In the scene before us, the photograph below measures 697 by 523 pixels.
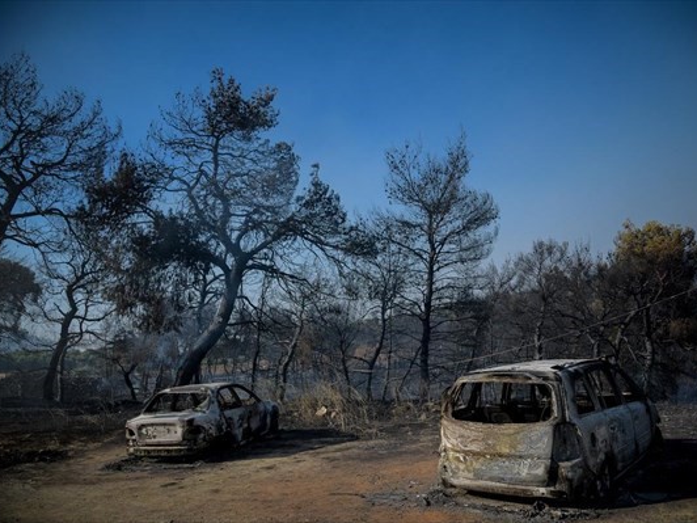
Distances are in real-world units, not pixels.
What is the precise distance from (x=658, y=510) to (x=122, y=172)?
16124 mm

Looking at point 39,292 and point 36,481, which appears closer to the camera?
point 36,481

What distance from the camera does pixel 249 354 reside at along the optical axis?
118 feet

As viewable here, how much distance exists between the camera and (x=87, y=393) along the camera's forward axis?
3564cm

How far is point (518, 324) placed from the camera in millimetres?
31346

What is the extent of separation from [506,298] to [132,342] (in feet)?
84.0

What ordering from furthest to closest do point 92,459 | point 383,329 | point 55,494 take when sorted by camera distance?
1. point 383,329
2. point 92,459
3. point 55,494

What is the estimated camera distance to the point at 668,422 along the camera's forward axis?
1008 cm

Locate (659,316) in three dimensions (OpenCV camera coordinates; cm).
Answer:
(1859, 329, 2656)

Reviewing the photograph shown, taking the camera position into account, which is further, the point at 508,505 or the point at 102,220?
the point at 102,220

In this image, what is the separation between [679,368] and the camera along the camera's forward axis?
25.7 meters

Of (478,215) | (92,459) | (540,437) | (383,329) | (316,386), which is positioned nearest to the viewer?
(540,437)

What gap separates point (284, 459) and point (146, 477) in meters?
2.49

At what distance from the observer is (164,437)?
30.8 ft

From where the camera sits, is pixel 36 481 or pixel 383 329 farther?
pixel 383 329

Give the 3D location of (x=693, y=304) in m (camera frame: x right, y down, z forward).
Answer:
(20.60, 2.59, 26.43)

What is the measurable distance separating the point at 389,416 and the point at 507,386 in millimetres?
7776

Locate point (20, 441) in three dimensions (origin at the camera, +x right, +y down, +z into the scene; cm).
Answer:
(-775, 425, 1145)

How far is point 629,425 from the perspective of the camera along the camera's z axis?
5982 millimetres

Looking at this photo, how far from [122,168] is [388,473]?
13217 millimetres

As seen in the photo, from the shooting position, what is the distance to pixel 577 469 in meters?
4.83

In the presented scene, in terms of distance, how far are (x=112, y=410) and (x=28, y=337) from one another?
16.5 m

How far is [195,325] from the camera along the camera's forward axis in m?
34.2
